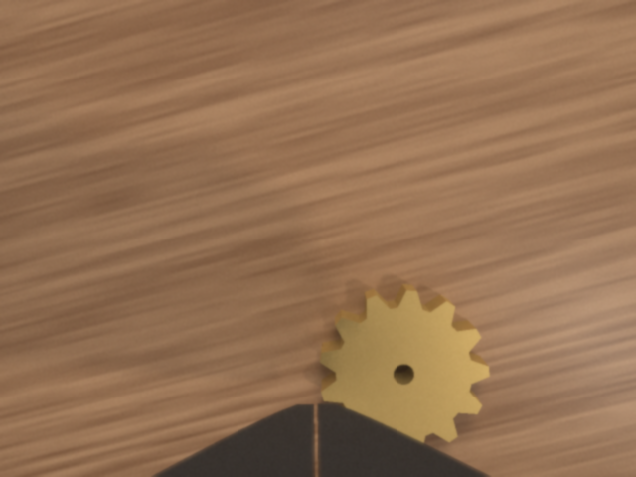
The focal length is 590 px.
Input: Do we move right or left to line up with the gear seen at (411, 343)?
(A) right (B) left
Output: A
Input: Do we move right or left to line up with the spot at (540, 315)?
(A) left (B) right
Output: B
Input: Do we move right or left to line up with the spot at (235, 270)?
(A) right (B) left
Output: B
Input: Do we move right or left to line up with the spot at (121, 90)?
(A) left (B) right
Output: A
